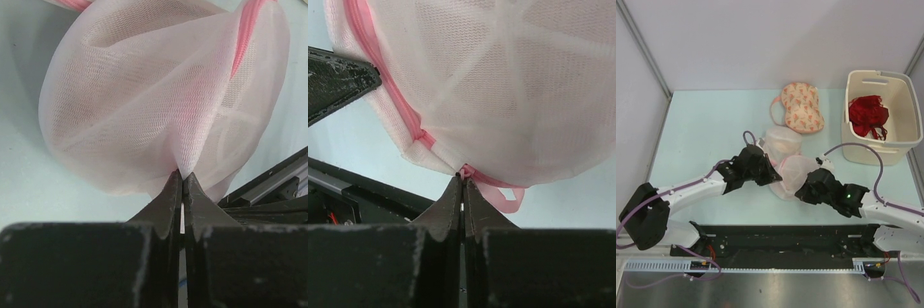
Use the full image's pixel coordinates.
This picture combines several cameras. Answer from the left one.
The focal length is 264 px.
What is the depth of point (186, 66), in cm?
13.2
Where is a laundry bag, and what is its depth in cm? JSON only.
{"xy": [143, 99], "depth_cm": 13.7}
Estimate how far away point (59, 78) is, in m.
0.14
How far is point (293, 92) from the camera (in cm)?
43.8
